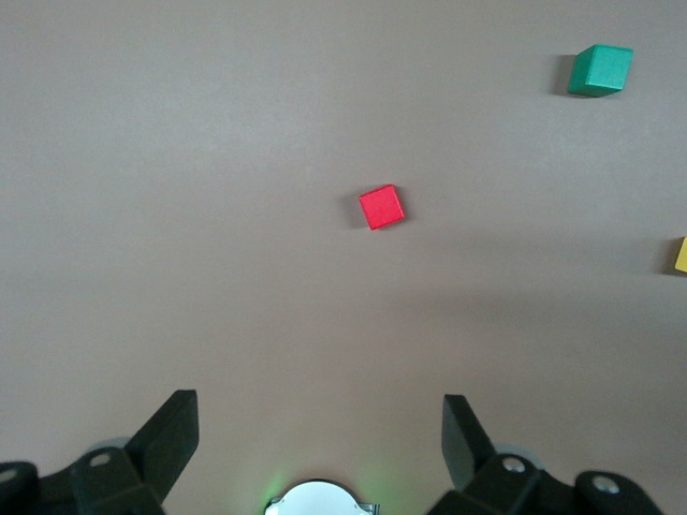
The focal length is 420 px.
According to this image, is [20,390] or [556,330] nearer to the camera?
[556,330]

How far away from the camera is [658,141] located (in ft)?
1.915

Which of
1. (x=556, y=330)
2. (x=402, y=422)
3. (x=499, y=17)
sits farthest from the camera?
(x=402, y=422)

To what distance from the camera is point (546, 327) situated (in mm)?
644

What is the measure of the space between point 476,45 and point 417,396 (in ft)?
1.745

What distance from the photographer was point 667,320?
2.079ft

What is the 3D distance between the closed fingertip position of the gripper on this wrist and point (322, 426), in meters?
0.574

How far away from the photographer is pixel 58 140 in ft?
2.030

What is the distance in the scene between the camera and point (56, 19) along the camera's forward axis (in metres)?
0.585

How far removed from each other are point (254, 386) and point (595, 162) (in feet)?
2.048

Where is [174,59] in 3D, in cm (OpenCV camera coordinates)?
(-24.6, -28.9, 58.9)

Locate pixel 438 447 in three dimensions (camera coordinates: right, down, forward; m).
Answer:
(0.154, 0.312, 0.694)

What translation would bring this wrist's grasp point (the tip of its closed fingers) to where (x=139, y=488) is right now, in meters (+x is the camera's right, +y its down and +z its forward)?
(-0.034, -0.014, -0.077)

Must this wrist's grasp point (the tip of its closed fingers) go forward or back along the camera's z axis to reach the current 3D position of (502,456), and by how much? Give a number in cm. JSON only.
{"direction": "back", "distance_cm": 5.5}

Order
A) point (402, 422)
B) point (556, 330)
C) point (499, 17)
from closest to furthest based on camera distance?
point (499, 17) → point (556, 330) → point (402, 422)

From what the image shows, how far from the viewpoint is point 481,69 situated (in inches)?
22.58

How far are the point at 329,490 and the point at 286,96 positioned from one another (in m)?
0.643

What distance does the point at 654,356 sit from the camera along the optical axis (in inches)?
25.41

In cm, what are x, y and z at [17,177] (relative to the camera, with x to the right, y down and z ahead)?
(-50.5, -13.0, 63.3)

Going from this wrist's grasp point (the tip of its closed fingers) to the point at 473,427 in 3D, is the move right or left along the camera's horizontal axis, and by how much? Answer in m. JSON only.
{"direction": "right", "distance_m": 0.049}

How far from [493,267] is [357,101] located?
316 millimetres

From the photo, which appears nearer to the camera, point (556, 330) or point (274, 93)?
point (274, 93)

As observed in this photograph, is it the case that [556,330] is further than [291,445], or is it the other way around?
[291,445]

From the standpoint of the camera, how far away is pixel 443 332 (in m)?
0.652

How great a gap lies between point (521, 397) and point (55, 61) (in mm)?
870

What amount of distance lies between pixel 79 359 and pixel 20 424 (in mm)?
174

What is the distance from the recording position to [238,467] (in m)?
0.720
